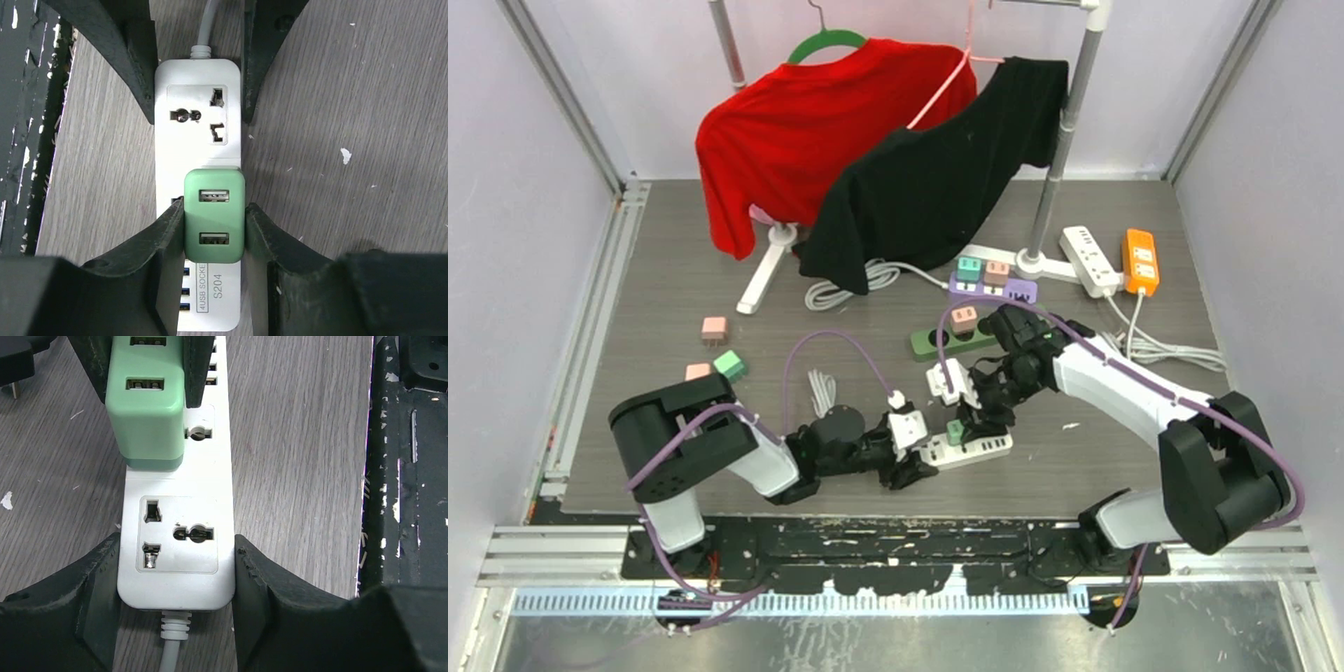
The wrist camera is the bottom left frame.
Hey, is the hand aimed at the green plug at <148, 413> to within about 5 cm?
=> nope
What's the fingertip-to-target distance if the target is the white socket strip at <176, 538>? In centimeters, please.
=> About 2.1 cm.
